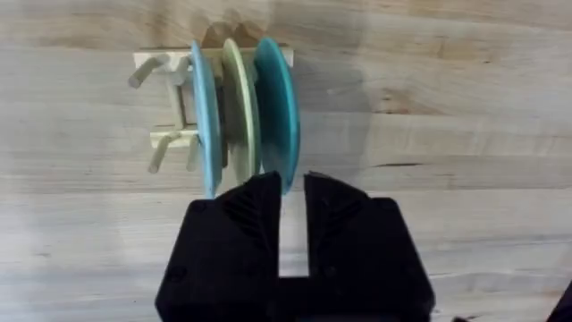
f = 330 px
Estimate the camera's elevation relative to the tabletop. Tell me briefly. The camera is at 29cm.
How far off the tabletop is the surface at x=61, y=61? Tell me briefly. It's 0cm up.
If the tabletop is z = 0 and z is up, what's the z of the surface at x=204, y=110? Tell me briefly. Its height is 11cm.
